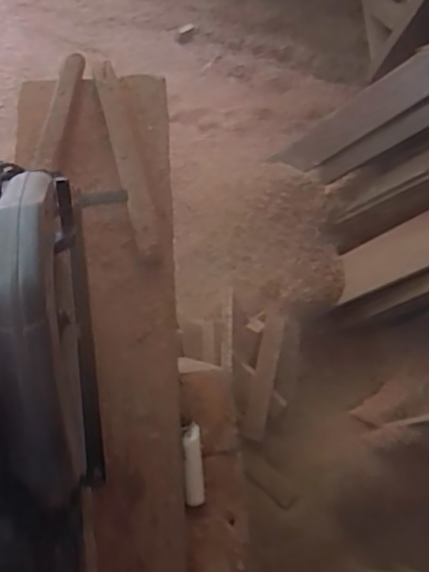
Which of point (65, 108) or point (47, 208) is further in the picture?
point (65, 108)

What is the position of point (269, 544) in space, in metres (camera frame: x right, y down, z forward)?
(0.082, 0.423, 1.088)

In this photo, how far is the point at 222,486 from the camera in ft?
1.816

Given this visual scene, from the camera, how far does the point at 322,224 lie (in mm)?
1064

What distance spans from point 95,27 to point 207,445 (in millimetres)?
1196

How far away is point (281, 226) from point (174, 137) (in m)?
0.402

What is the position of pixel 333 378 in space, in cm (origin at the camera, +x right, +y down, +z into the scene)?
(19.6, 14.9, 109.1)

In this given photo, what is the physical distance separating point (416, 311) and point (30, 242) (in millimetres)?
792

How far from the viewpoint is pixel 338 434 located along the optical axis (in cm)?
107.7

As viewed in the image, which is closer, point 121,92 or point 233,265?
point 121,92

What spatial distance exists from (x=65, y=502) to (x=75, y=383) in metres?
0.116

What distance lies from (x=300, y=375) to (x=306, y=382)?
1.5 cm

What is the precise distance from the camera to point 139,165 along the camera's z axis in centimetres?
57.2

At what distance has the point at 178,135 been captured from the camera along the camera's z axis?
1.362 meters

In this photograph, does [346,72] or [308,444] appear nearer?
[308,444]

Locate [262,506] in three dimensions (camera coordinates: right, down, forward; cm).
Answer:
(7.3, 36.7, 109.9)

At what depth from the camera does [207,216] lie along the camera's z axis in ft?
4.047

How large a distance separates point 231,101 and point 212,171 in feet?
0.793

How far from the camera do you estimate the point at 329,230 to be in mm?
1058

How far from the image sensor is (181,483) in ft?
1.715

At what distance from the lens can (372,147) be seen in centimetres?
96.6

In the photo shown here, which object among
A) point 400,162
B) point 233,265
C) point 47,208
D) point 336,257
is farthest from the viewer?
point 233,265

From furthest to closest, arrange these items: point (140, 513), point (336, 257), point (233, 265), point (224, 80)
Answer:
point (224, 80), point (233, 265), point (336, 257), point (140, 513)
